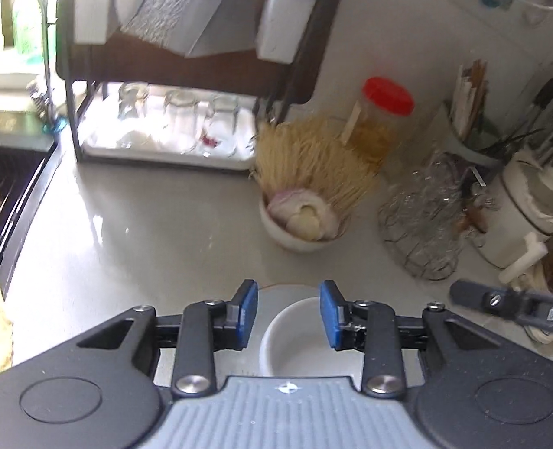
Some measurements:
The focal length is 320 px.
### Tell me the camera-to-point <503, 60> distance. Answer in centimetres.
46.6 cm.

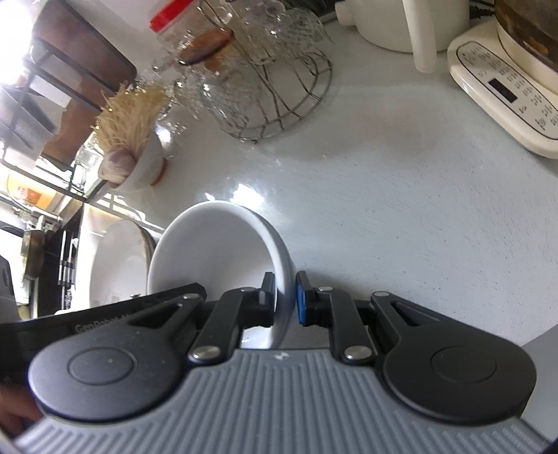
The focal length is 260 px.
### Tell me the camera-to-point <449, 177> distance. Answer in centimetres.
18.9 cm.

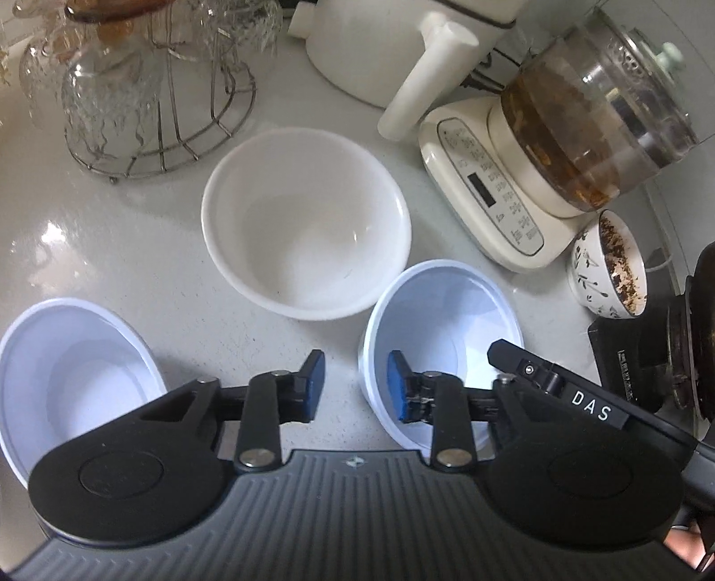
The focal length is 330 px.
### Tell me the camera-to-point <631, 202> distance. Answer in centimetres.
48.6 cm.

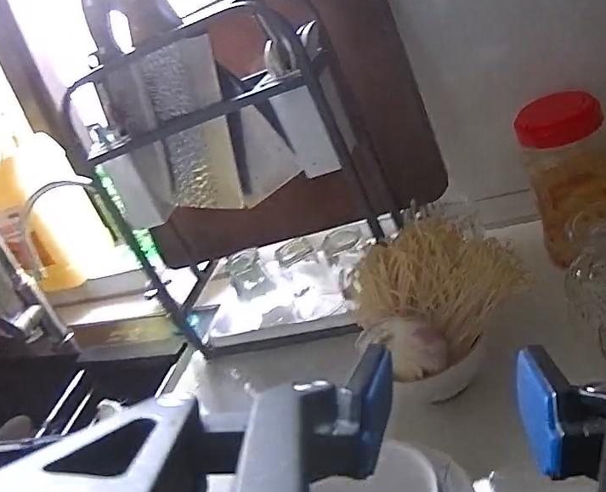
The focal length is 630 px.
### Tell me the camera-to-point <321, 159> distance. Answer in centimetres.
59.8 cm.

